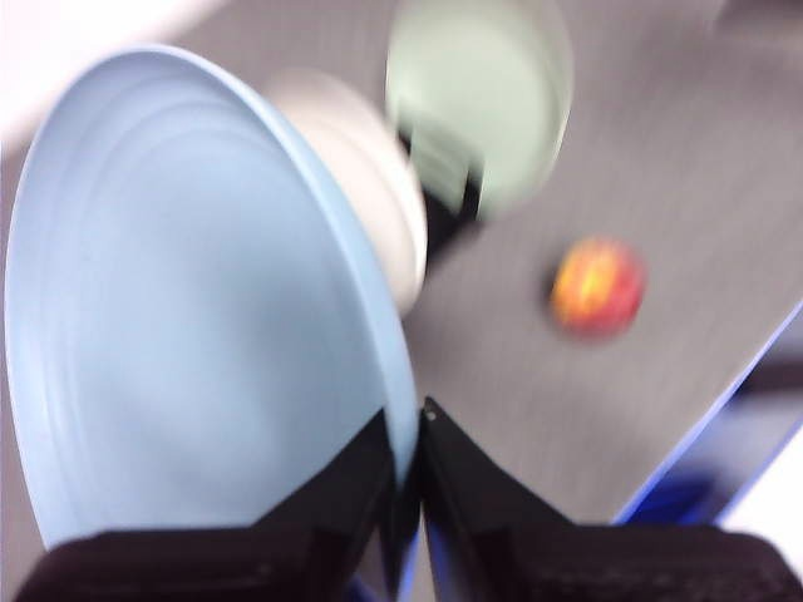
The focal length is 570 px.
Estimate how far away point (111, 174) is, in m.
0.19
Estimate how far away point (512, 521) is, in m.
0.08
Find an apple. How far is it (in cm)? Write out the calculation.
Position in the image: (600, 285)
Opposite edges: (555, 277), (641, 299)
Size in the image = √((641 - 555)² + (299 - 277)²) = 89 px
Real size ≈ 7.1 cm
Depth = focal length × real size / size in the image = 570 × 7.1 / 89 = 45.5 cm
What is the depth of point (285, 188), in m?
0.14
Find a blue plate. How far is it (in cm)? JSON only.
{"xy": [188, 314], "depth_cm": 18.9}
